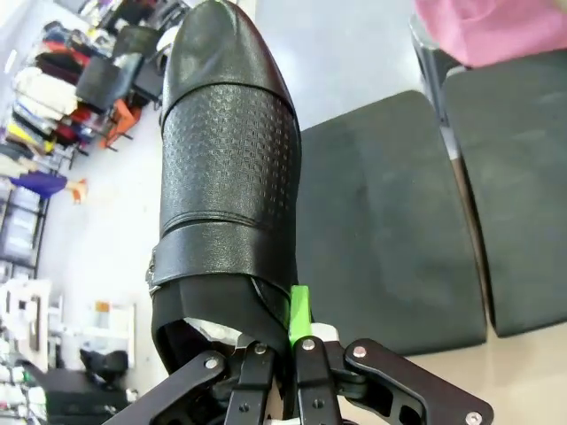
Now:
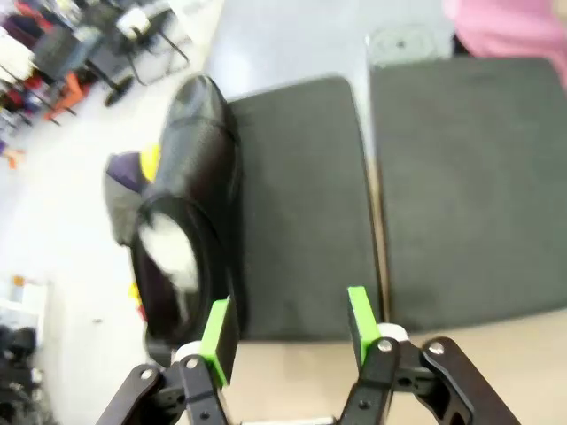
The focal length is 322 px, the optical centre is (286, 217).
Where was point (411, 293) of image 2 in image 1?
[507, 288]
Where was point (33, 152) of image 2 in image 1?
[94, 181]
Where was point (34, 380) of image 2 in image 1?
[128, 400]
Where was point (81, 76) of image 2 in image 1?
[129, 101]
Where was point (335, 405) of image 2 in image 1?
hidden
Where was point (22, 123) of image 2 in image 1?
[78, 155]
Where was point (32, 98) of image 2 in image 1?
[83, 130]
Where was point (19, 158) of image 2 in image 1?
[82, 189]
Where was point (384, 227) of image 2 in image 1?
[478, 229]
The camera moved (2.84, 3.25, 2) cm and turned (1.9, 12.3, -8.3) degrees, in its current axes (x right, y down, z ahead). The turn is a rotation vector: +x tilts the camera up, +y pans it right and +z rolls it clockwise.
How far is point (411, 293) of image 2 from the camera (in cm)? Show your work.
In image 1: (507, 288)
Lens distortion: too large to triangulate
Depth by eye ~ 24.7 cm
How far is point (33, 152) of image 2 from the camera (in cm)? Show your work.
In image 1: (94, 181)
Lens distortion: too large to triangulate
Depth by eye ~ 276.2 cm
